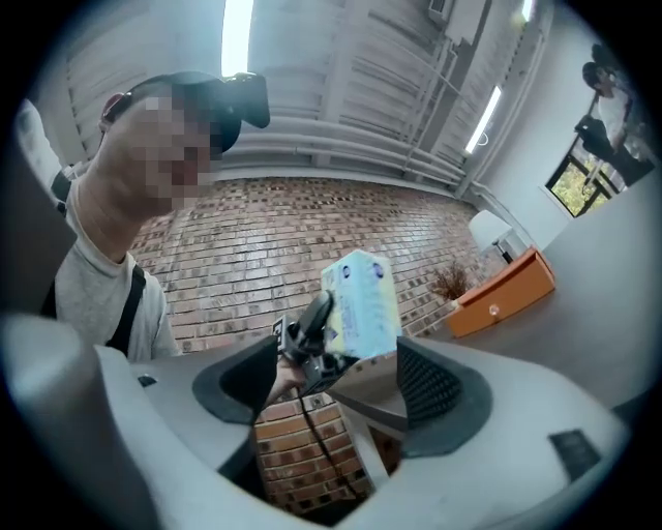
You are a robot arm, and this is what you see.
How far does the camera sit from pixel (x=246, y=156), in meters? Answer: 1.423 meters
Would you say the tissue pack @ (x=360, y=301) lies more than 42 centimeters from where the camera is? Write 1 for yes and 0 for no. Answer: 0
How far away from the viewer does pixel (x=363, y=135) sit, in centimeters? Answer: 135.6 centimeters
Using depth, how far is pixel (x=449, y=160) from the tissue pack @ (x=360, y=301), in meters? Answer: 3.642 meters
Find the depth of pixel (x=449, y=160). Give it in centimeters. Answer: 226.0 centimeters
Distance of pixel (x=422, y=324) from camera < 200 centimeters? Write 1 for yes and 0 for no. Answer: 1
